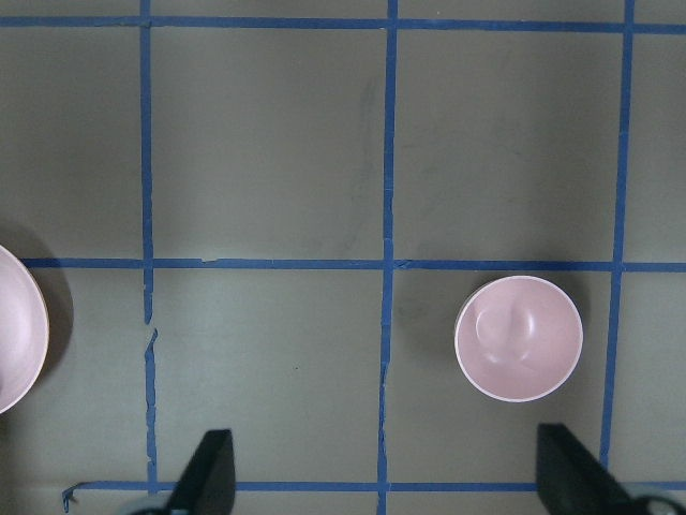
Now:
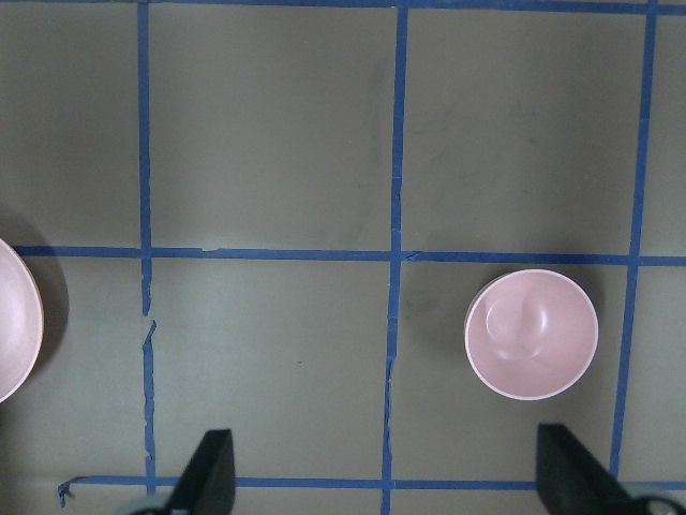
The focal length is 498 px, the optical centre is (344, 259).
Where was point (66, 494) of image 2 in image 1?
[70, 499]
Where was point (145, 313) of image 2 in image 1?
[147, 322]
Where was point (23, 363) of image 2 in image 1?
[29, 371]
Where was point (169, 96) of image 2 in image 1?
[170, 113]
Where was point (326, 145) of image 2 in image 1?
[320, 159]
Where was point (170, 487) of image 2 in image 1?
[171, 489]
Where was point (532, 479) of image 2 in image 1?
[528, 480]
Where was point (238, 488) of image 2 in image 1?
[238, 492]
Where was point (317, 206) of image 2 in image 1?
[312, 217]
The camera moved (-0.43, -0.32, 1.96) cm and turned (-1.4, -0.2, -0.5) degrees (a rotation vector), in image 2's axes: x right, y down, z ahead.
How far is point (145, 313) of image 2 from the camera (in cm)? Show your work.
In image 1: (147, 322)
Lens distortion: small
With the camera's turn undone = (147, 322) rotated by (1.4, 0.2, 0.5) degrees = (149, 308)
Parallax in y = 308 - 313 = -5 px, too small to triangulate
Estimated depth: about 49.0 cm
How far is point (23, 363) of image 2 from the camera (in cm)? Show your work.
In image 1: (29, 371)
Lens distortion: small
With the camera's turn undone = (29, 371) rotated by (1.4, 0.2, 0.5) degrees = (32, 355)
Parallax in x = 32 - 23 = 9 px, too small to triangulate
Estimated depth: about 47.4 cm
